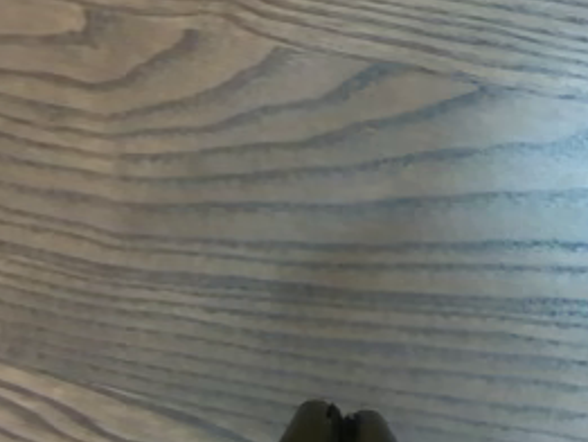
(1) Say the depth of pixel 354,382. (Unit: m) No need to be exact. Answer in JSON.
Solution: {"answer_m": 0.23}
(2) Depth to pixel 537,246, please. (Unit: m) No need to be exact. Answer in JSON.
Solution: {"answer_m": 0.21}
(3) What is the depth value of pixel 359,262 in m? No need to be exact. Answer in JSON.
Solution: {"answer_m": 0.23}
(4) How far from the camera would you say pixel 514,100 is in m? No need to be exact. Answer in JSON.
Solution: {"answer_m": 0.21}
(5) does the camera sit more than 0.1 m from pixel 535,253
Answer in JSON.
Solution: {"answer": true}
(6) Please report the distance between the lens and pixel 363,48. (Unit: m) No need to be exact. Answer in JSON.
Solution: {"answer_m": 0.22}
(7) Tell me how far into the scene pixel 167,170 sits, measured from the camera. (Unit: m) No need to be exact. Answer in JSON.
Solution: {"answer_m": 0.24}
